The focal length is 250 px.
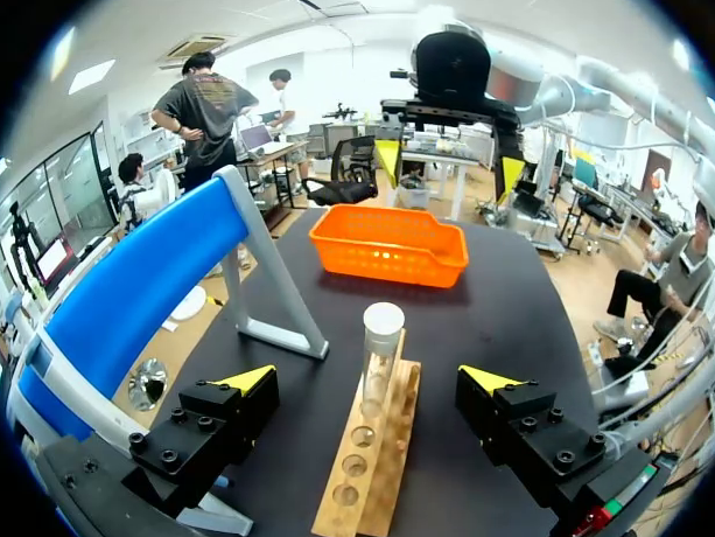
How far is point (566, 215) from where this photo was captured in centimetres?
248.0

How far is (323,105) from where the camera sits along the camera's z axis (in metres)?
4.35

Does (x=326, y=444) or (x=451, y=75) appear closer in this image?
(x=451, y=75)

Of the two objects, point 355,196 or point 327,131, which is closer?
point 355,196

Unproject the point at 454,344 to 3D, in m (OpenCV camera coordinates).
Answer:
(0.152, 0.120, 0.356)

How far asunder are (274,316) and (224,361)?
0.396 feet

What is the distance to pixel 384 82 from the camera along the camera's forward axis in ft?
12.45

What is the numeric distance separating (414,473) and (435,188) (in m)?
3.23

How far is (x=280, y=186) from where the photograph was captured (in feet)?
8.51

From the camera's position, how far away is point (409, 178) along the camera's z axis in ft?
8.22

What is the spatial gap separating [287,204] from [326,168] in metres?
1.26

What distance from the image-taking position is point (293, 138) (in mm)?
2366

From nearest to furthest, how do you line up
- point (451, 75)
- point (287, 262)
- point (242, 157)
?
point (451, 75) → point (287, 262) → point (242, 157)

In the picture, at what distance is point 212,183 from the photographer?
0.630 feet

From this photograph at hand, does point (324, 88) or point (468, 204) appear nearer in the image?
point (468, 204)

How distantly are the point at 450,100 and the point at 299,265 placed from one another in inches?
17.03

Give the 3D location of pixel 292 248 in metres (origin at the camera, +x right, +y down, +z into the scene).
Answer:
(-0.157, -0.050, 0.583)

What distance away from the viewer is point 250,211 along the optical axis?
0.746 feet

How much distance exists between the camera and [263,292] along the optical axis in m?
0.47

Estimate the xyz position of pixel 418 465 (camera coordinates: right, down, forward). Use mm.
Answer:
(70, 232, 218)

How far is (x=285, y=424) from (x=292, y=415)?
0.02 m

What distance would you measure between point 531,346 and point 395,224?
373mm

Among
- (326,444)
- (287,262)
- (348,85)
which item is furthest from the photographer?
(348,85)
